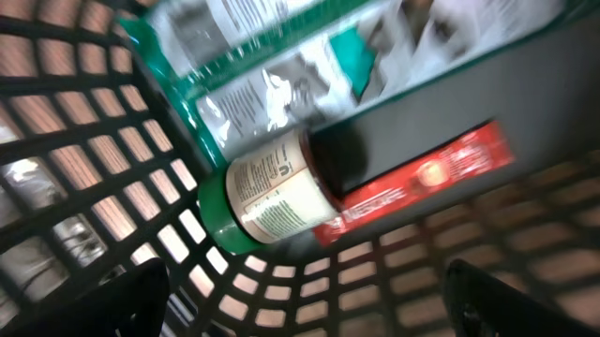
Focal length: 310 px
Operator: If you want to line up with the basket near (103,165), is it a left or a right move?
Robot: left
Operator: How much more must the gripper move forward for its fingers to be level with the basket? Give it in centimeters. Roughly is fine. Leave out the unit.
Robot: 9
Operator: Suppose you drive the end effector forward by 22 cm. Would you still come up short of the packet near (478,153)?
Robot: no
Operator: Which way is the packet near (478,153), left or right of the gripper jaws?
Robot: right
